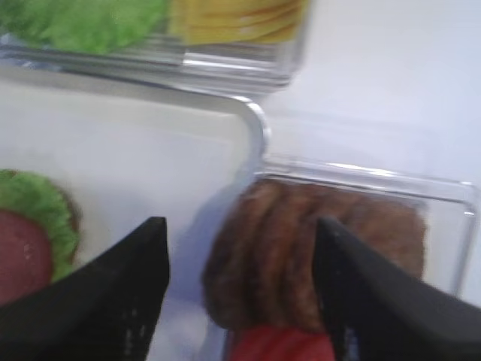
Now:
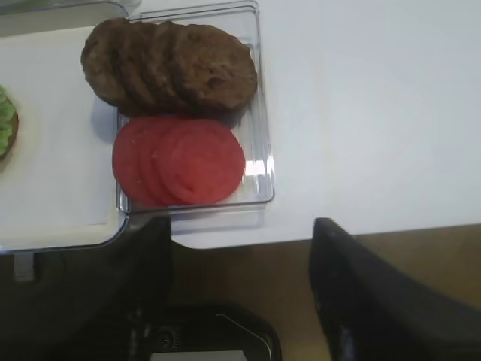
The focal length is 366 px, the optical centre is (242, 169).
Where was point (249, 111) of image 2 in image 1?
hidden
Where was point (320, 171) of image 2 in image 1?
out of view
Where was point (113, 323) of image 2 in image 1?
on the gripper
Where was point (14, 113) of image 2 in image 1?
[73, 240]
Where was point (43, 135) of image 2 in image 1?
hidden
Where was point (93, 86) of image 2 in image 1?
[213, 318]
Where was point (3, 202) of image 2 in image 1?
hidden
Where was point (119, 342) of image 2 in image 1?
on the gripper
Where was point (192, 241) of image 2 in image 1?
out of view
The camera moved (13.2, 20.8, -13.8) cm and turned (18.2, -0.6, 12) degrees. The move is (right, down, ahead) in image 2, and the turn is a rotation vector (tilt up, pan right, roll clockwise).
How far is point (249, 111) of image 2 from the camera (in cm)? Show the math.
Match in image 1: hidden, so can't triangulate
Estimated depth ≈ 36.7 cm
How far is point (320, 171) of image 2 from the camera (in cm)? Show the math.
Match in image 1: out of view, so can't triangulate
Estimated depth ≈ 34.8 cm
